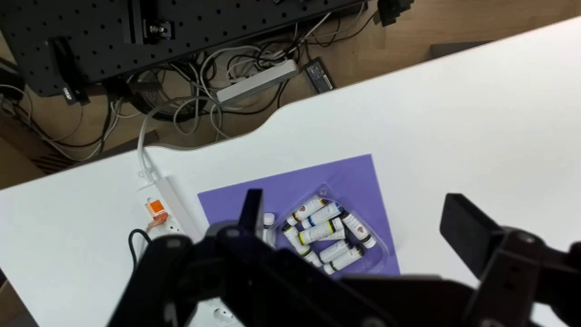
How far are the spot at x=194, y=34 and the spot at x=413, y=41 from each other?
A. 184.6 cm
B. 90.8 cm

B

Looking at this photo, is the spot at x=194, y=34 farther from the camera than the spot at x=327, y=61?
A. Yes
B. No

B

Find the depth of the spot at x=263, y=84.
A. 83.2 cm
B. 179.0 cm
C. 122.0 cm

C

